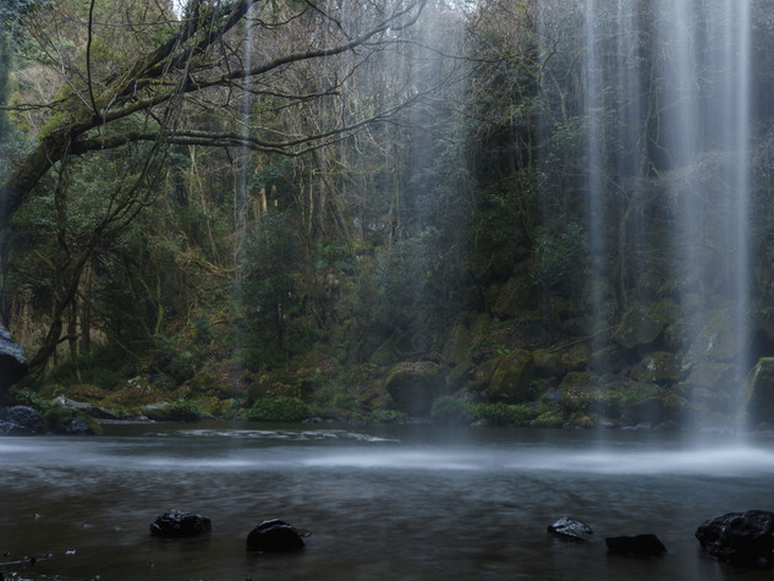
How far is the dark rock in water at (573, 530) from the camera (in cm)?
391.7
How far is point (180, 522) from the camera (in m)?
3.807
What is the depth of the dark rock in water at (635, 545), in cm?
353.9
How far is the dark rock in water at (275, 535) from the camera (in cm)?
352.5
